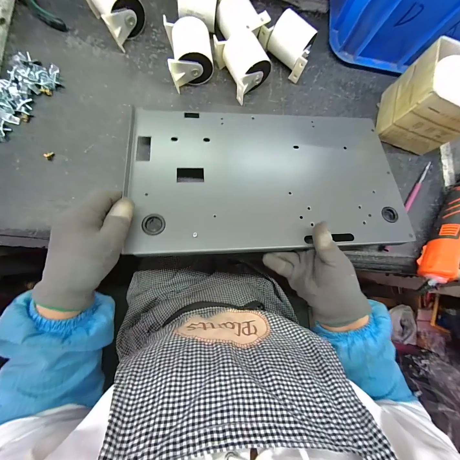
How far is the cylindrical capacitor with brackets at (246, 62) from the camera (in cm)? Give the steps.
Opposite edges: (214, 36), (246, 93)
Actual size: about 11.2 cm
Size in pixels = sqrt((246 - 214)^2 + (93 - 36)^2) = 65 px
Focal length: about 220 px
Depth = focal length * actual size / size in pixels = 220 * 11.2 / 65 = 37.9 cm
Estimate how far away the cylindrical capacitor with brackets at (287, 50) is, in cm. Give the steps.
Opposite edges: (262, 26), (301, 74)
Actual size: about 11.0 cm
Size in pixels = sqrt((301 - 262)^2 + (74 - 26)^2) = 62 px
Depth = focal length * actual size / size in pixels = 220 * 11.0 / 62 = 39.0 cm
